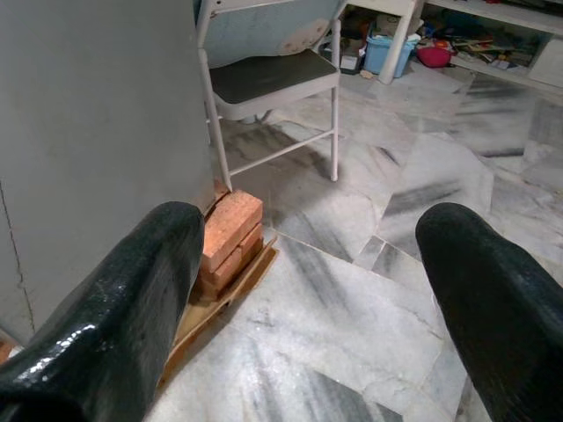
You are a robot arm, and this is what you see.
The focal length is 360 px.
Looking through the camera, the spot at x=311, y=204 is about 113.2 cm away.
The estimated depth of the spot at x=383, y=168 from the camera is 127.9 cm.
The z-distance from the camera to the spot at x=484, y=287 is 7.5 cm.
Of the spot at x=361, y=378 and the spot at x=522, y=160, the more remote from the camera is the spot at x=522, y=160.
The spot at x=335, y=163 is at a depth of 117.2 cm.
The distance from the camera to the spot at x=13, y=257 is 39.4 cm.
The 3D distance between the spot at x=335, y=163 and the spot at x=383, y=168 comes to 21.8 cm.
